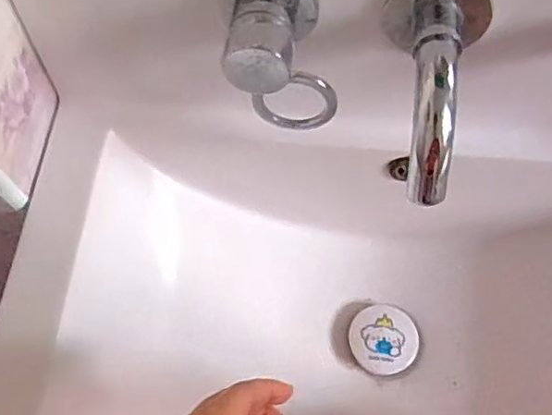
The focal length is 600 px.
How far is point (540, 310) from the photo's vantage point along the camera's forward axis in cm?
53.6

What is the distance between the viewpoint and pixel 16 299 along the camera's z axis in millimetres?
448

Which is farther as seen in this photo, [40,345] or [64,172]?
[64,172]

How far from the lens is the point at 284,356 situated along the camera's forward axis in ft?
1.856

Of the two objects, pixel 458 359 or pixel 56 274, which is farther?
pixel 458 359

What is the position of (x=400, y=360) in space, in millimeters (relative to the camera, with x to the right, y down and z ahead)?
(111, 135, 543)

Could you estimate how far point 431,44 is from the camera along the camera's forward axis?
38.0 centimetres

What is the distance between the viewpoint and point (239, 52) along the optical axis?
1.240 feet

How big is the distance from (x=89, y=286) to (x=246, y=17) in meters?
0.239

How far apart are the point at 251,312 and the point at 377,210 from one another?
155 mm

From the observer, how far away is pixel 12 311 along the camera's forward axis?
17.50 inches

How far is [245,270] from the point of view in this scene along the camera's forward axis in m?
0.572

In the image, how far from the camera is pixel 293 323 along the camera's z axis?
1.881 feet

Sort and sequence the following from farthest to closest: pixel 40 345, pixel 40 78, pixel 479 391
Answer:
pixel 479 391 → pixel 40 78 → pixel 40 345

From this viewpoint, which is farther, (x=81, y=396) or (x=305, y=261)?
(x=305, y=261)

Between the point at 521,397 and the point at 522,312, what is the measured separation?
7.2cm

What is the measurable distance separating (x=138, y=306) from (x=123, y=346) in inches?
1.32

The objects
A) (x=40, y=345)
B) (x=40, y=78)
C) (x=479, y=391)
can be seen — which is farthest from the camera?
(x=479, y=391)

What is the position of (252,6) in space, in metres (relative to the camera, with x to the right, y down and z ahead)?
(-0.015, -0.127, 0.379)

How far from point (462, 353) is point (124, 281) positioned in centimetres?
30.7

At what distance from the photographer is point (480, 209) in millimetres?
567

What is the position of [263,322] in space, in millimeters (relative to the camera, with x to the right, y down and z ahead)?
(-12, 107, 569)

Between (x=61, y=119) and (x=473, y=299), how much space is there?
1.314 feet
